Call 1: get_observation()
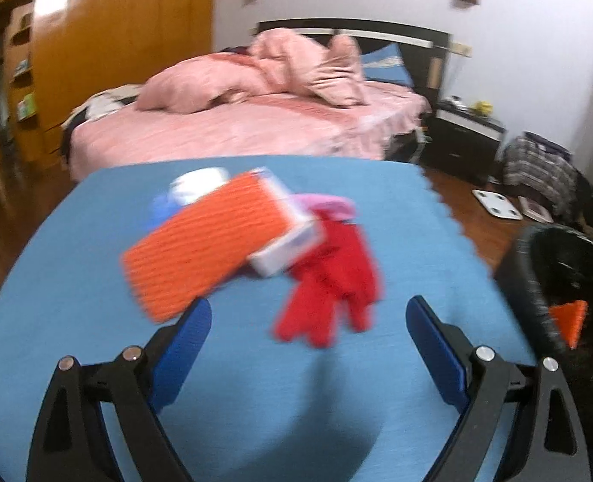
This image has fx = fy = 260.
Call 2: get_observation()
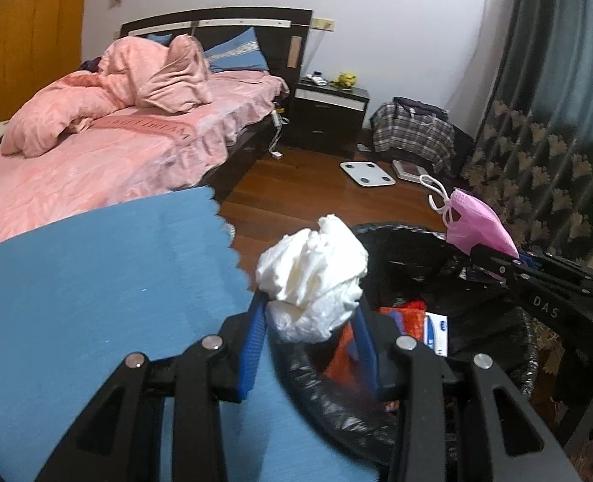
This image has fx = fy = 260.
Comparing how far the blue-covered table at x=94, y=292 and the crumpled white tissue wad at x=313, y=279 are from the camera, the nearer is the crumpled white tissue wad.
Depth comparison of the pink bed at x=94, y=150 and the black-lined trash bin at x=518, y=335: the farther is the pink bed.
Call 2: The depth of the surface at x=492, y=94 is 1297 mm.
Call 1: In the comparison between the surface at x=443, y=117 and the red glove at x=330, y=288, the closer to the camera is the red glove at x=330, y=288.
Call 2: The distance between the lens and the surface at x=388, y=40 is 1463 mm.
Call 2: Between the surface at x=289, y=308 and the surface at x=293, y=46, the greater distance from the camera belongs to the surface at x=293, y=46.
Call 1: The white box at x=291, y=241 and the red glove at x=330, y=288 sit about 46 mm from each other.
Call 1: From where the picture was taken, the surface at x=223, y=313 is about 188 mm away.
